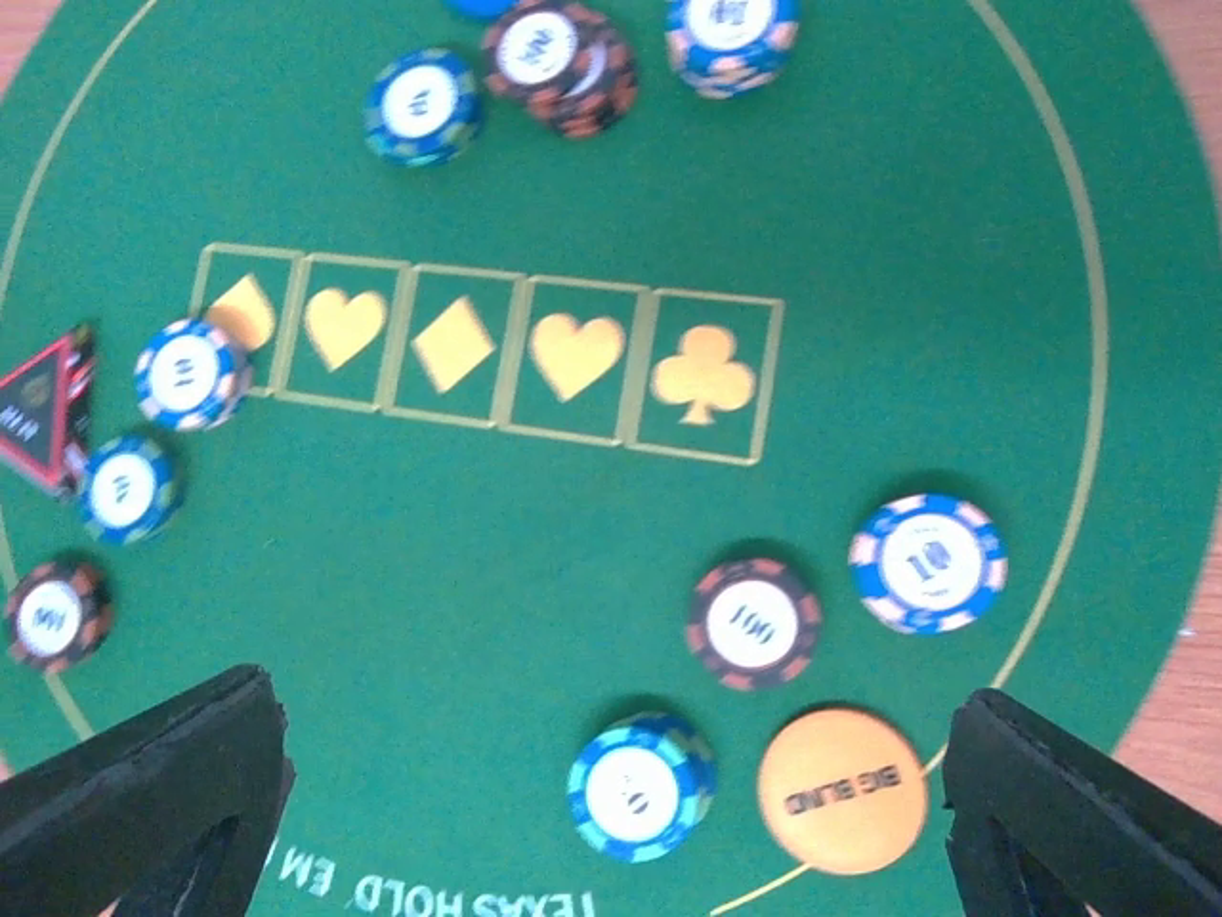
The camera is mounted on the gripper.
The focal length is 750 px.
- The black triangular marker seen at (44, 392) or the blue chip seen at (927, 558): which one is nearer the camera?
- the blue chip
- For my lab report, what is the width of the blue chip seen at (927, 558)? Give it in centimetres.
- approx. 4.3 centimeters
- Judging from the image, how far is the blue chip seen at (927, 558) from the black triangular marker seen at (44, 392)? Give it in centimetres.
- approx. 32.7 centimeters
